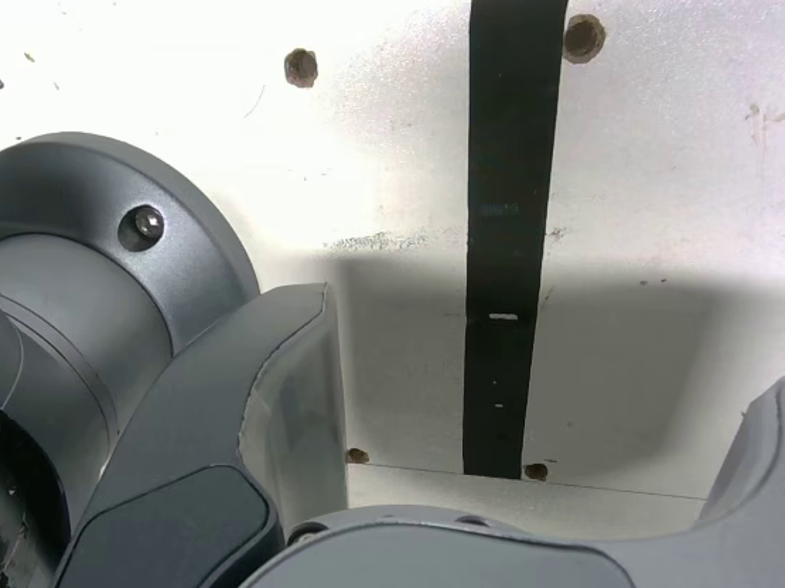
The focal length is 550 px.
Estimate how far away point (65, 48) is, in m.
0.146
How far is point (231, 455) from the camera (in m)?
0.077
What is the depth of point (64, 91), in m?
0.153
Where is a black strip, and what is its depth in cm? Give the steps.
Location: (505, 240)
Opposite edges: (468, 233), (543, 240)
Size in pixels = sqrt((543 - 468)^2 + (240 - 233)^2) = 75 px
Physical size: about 1.9 cm
Depth = focal length * physical size / size in pixels = 550 * 1.9 / 75 = 13.9 cm
